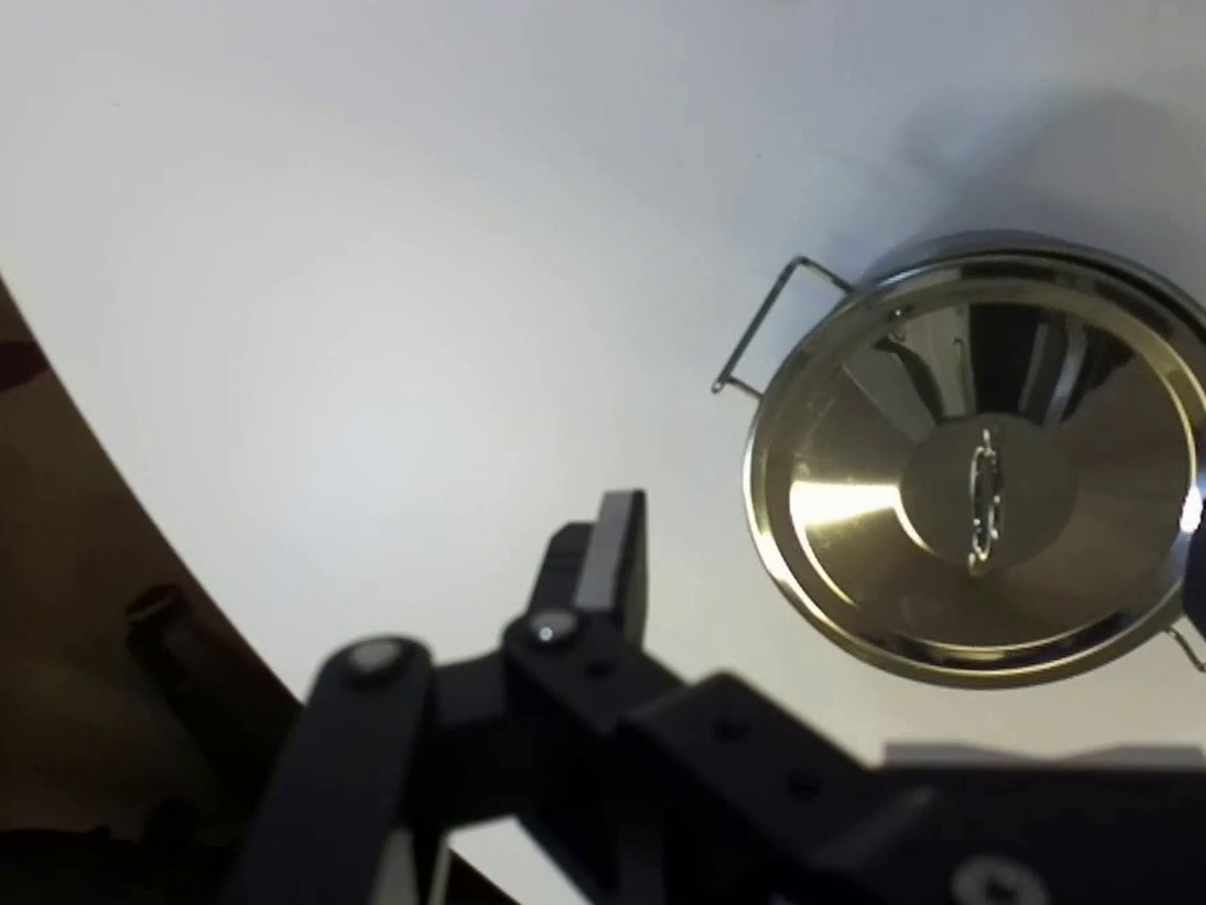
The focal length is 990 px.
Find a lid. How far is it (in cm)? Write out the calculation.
Pixel: (1011, 409)
Edge pixels: (868, 661), (1127, 264)
Span in pixels = sqrt((1127 - 868)**2 + (661 - 264)**2) = 474 px
True span ~ 10.3 cm
Distance from the camera = focal length * true span / span in pixels = 990 * 10.3 / 474 = 21.5 cm
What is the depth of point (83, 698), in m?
1.463
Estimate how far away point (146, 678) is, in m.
1.420
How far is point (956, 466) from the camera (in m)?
0.210
